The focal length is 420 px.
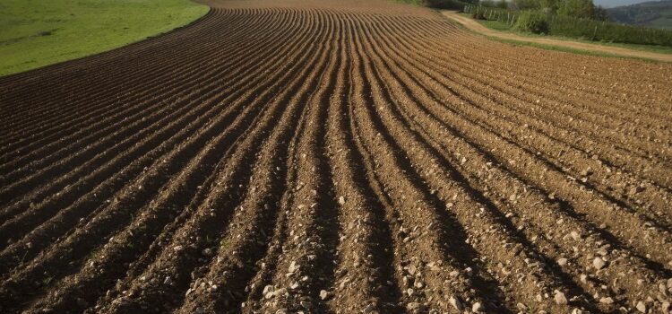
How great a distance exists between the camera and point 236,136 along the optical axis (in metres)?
14.2

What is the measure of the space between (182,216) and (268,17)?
2069 inches

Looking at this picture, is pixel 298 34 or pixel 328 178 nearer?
pixel 328 178

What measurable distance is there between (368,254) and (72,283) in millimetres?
4975

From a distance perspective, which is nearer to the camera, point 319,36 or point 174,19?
point 319,36

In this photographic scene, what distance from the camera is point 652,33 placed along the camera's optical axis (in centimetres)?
3984

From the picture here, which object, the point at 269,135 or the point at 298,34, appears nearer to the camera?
the point at 269,135

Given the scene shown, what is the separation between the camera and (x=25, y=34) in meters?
45.1

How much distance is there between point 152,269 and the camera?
7184 millimetres

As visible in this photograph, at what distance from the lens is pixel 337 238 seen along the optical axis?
792 cm

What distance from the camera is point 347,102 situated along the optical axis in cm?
1791

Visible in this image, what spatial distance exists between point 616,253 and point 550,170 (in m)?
3.57

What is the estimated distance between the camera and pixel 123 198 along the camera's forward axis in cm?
976

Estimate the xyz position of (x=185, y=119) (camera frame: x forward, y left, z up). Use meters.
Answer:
(16.09, 5.84, 1.44)

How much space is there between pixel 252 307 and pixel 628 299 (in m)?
5.22

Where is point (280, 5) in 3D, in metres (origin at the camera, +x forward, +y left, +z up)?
(72.75, 9.79, 26.38)

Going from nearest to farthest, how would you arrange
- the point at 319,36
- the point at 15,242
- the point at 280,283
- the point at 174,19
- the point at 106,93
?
the point at 280,283, the point at 15,242, the point at 106,93, the point at 319,36, the point at 174,19

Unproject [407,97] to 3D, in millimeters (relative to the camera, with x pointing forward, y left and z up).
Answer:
(17641, -3018, 2525)

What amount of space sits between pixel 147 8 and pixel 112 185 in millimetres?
62691

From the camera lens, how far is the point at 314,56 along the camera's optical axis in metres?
29.7

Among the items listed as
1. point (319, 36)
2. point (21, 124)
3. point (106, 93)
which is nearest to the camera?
point (21, 124)

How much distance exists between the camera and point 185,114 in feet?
55.6

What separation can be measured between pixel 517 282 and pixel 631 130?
829 cm
